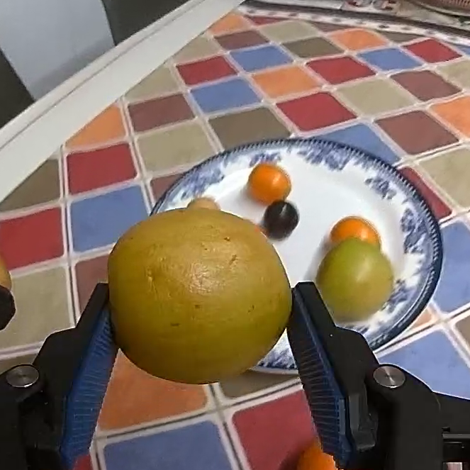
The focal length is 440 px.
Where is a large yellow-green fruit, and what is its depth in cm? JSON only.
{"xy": [198, 295], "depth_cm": 9.5}
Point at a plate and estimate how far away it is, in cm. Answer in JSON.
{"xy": [418, 213], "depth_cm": 30.2}
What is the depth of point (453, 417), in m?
0.063
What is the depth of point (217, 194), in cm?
35.9
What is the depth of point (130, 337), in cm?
9.9
